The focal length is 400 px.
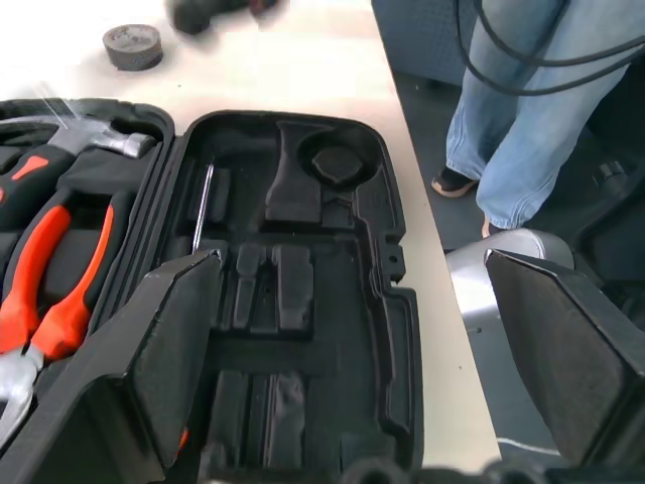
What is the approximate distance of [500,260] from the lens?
9.8 centimetres

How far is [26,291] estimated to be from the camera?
0.196 meters

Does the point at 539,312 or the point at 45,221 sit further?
the point at 45,221

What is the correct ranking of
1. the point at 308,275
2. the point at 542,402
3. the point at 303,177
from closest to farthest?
1. the point at 542,402
2. the point at 308,275
3. the point at 303,177

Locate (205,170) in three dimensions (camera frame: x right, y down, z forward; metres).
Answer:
(-0.077, -0.048, 0.262)

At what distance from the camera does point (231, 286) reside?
212 millimetres

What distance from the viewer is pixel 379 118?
345 millimetres

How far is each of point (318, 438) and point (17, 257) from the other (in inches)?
7.04

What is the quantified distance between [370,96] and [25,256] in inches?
11.48

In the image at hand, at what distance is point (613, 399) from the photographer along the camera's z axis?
2.37 inches

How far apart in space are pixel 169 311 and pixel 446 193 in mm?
1254

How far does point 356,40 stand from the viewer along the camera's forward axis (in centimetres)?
42.6

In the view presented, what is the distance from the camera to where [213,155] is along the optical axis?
0.273 m

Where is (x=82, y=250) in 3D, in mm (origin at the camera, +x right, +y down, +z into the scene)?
(-133, 4, 218)

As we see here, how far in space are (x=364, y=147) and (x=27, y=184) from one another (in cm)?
21.3

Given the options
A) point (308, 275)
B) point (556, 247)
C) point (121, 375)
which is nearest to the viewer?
point (121, 375)

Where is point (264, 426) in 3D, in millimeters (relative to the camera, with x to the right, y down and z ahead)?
(-25, 80, 174)

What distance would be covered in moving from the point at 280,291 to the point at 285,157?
10.1cm

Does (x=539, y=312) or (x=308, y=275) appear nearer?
(x=539, y=312)

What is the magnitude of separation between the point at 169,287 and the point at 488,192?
1.050 meters

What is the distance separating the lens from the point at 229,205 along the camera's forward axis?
25.1 cm

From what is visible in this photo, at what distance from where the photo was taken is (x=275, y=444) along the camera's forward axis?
0.167m

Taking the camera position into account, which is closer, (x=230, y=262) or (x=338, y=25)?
(x=230, y=262)
